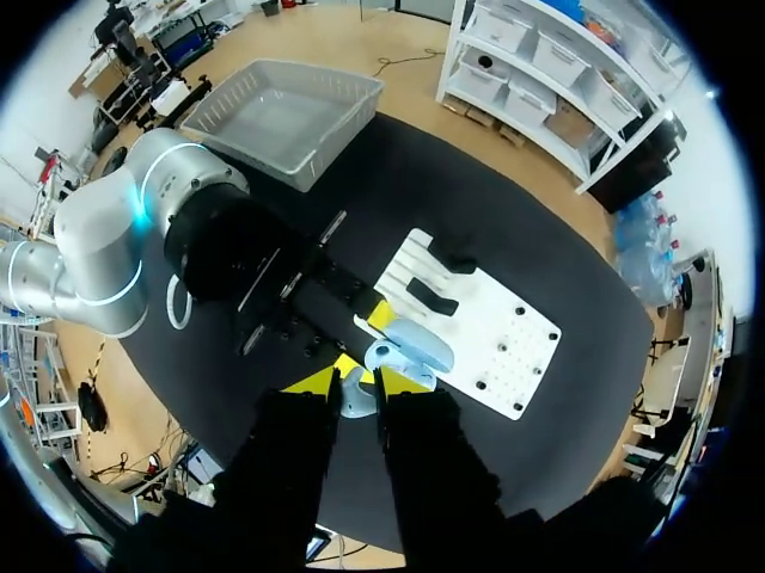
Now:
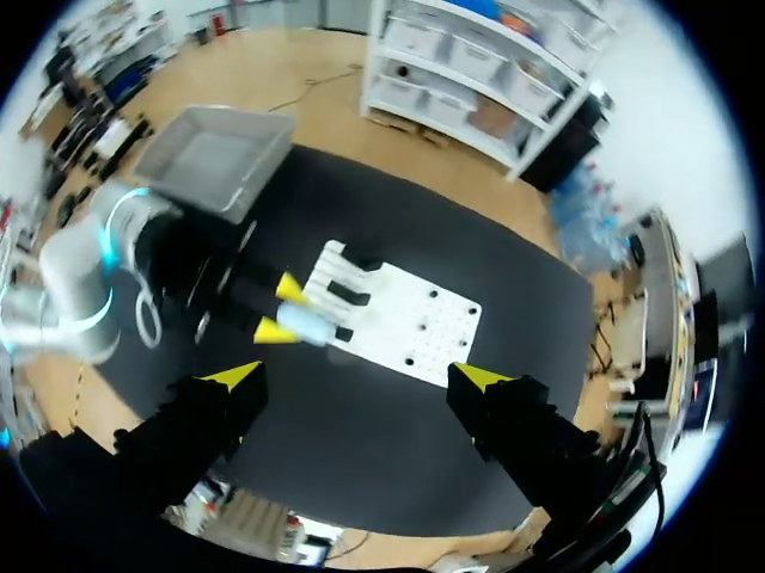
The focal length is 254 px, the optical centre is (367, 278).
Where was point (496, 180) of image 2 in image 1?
[567, 191]
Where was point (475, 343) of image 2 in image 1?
[548, 371]
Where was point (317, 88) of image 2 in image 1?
[390, 68]
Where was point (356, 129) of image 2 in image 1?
[433, 113]
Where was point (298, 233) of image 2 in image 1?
[377, 213]
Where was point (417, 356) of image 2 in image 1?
[490, 379]
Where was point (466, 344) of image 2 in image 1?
[540, 372]
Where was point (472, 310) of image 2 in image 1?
[553, 335]
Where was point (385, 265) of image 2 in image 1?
[477, 270]
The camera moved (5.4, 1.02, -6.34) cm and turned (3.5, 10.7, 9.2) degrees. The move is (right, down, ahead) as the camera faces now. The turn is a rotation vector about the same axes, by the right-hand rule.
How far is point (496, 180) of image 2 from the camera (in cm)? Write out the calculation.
Match in image 1: (567, 191)
Lens distortion: too large to triangulate
Estimated depth: about 150.0 cm
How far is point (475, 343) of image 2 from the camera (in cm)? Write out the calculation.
Match in image 1: (548, 371)
Lens distortion: too large to triangulate
Estimated depth: about 41.0 cm
